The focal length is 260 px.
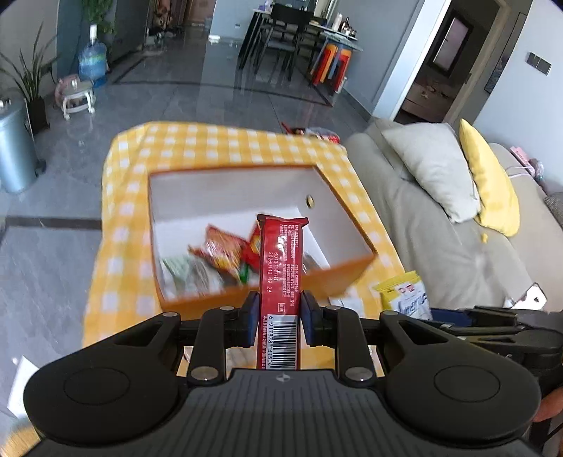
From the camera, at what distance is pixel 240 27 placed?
11.161 ft

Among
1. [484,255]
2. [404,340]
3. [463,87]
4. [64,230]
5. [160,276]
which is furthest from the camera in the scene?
[463,87]

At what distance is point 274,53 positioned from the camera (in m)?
3.108

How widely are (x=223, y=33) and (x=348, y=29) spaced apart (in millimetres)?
2339

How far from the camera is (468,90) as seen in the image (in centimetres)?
200.2

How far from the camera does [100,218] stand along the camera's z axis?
0.844m

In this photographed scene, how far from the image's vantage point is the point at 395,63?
1820 mm

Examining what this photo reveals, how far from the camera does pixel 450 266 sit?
0.607 metres

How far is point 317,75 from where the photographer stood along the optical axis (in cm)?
242.6

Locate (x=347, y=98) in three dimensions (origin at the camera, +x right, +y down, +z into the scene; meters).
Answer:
(0.726, -1.525, 2.596)

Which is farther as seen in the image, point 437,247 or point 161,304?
point 437,247

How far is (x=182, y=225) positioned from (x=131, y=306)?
0.171 meters

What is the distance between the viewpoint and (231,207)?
1.552ft

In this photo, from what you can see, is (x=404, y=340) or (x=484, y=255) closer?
(x=404, y=340)

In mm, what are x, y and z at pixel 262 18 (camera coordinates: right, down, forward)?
(-233, -2512, 2273)

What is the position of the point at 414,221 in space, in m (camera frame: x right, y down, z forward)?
(0.395, -0.041, 0.719)

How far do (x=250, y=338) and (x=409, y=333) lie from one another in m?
0.063

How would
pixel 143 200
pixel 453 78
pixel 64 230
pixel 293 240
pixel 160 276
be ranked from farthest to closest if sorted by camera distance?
pixel 453 78 → pixel 64 230 → pixel 143 200 → pixel 160 276 → pixel 293 240

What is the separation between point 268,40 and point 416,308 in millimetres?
2886

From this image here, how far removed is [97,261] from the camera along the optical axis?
13.78 inches

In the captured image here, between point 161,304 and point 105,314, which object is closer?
point 161,304

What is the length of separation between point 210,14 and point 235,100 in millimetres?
3937

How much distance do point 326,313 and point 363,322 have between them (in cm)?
1.6
